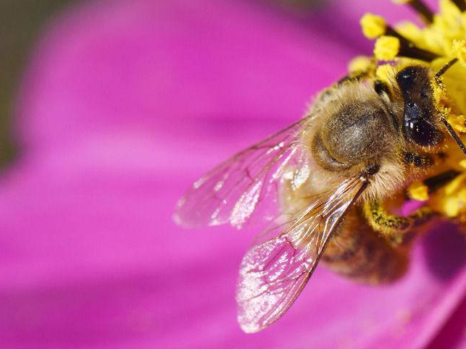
Query: I want the depth gap: how far behind the honey bee at (326,190) is the spot at pixel (181,72)?
Result: 1.0 inches
Query: depth of the spot at pixel (378,117)
Result: 2.2 inches
Query: Checking: how far is the spot at pixel (462,132) from my camera right now?
Result: 2.3 inches
Query: Work out how far the spot at pixel (450,257) is from the camera's viewpoint.
Result: 2.6 inches
Query: Distance between the spot at pixel (462,132) and the spot at pixel (378,117) please
Result: 0.2 inches
